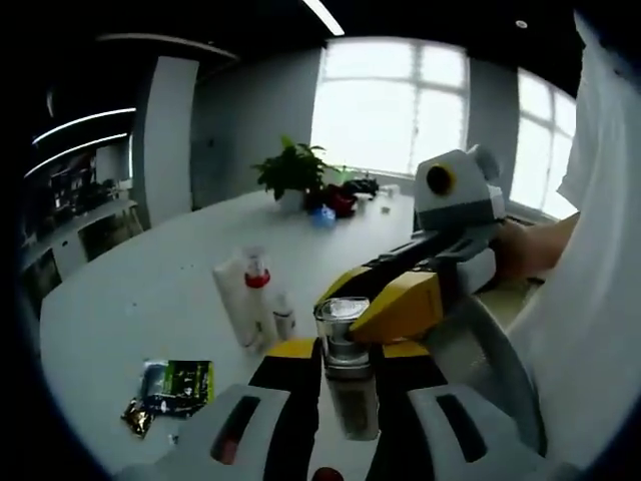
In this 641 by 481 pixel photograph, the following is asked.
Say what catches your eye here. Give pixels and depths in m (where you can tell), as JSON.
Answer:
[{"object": "clear-capped bottle", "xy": [348, 376]}, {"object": "smaller bottle", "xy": [284, 317], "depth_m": 0.296}, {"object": "white table", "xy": [150, 281]}]

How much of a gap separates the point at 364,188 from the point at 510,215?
1760 mm

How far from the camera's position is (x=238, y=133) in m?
2.340

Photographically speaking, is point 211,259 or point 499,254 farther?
point 211,259

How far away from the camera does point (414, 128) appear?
6.173ft

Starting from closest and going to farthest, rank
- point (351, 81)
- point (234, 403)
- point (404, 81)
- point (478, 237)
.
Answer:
point (234, 403) < point (478, 237) < point (404, 81) < point (351, 81)

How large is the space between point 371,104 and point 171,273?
2.306 m

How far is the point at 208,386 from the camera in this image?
0.741ft

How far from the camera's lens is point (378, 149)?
2.085 m

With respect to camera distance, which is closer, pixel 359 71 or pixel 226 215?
pixel 226 215

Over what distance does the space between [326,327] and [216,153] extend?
332.7 centimetres

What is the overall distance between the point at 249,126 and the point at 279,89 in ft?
2.074

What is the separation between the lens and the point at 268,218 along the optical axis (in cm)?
93.4

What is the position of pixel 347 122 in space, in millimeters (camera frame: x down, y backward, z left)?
(-1370, -2055, -59)

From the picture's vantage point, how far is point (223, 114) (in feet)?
7.419

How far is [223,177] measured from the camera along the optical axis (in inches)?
103.29

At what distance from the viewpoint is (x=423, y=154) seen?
1.964m

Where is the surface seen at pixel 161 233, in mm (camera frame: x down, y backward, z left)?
(-59, -694, 807)
